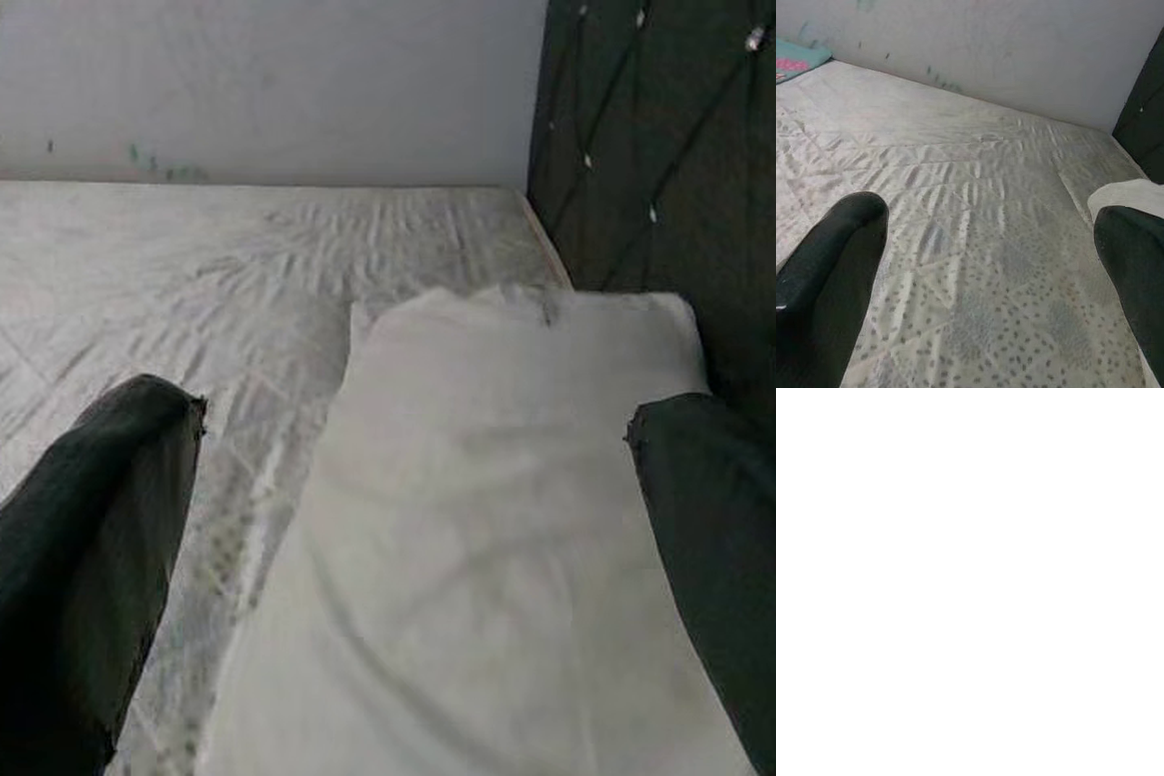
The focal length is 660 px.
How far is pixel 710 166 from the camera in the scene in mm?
554

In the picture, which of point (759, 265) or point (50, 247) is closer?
point (759, 265)

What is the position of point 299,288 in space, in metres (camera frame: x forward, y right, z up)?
(0.933, -0.126, 0.140)

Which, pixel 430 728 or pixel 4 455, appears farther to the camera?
pixel 4 455

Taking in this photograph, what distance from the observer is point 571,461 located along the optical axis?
374 mm

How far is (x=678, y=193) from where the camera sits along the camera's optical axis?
61.0 centimetres

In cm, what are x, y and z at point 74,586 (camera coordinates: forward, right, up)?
(6.0, -2.9, -1.8)

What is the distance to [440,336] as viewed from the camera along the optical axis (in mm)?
542

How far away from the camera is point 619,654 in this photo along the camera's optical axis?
0.276m

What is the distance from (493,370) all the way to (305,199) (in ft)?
2.938

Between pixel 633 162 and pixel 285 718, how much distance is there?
26.26 inches

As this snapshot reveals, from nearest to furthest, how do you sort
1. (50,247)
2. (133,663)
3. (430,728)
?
(133,663), (430,728), (50,247)

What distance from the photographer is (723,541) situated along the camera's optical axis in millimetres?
82

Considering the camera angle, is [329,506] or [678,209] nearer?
[329,506]

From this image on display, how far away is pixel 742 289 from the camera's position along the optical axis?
0.500 meters

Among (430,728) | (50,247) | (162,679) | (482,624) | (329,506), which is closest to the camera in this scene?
(430,728)

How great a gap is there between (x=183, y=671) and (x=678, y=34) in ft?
2.238

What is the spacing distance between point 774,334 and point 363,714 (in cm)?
37.2

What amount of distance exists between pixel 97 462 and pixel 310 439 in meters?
0.588

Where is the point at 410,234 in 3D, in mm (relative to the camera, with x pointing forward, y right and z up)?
(1103, 35, 254)

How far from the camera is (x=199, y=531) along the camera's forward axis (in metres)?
0.543

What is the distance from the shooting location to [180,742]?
15.71 inches

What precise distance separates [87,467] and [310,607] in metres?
0.258
